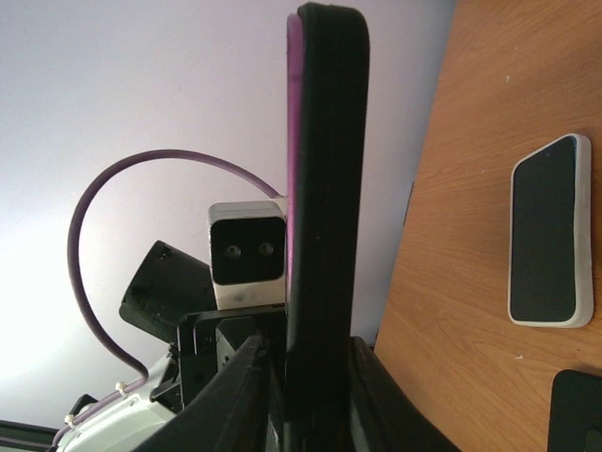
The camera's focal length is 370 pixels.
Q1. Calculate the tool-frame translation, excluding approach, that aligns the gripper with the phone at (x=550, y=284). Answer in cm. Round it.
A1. Right by 18 cm, then down by 9 cm.

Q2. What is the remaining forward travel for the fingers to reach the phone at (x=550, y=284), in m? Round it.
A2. 0.15 m.

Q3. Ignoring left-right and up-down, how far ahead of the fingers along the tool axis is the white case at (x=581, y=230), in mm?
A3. 160 mm.

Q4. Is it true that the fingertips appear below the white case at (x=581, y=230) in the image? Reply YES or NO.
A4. YES.

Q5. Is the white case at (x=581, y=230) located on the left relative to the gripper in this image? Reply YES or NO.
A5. NO.

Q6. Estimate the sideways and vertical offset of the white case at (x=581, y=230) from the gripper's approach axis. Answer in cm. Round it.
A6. Right by 20 cm, then down by 5 cm.

